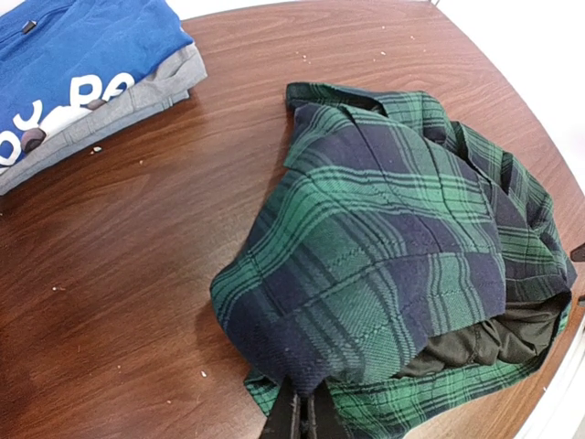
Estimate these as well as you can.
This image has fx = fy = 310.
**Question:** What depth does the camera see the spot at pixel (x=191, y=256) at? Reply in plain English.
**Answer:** I'd estimate 9.8 in.

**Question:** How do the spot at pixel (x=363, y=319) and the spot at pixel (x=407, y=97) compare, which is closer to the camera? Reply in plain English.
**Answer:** The spot at pixel (x=363, y=319) is nearer the lens.

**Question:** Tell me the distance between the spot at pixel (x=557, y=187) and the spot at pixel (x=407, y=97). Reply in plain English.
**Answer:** About 16.0 in.

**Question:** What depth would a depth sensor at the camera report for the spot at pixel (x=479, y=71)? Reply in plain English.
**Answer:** It's 18.9 in away.

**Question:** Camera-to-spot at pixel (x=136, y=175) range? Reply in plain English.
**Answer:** 10.2 in, roughly.

